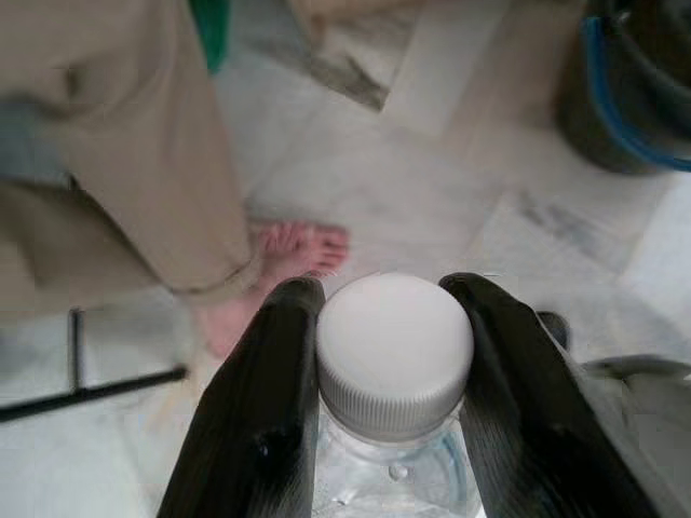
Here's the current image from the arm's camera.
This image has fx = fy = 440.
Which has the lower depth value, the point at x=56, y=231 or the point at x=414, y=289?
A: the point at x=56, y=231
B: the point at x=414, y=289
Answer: B
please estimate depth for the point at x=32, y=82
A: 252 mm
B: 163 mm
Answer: A
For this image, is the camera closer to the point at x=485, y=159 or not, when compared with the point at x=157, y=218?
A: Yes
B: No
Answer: B
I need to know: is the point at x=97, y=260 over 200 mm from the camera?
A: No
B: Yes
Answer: B
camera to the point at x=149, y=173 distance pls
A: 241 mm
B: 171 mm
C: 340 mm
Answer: C
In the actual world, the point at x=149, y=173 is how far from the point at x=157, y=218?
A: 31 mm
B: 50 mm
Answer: B
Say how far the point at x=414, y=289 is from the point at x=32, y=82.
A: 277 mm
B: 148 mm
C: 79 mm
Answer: A
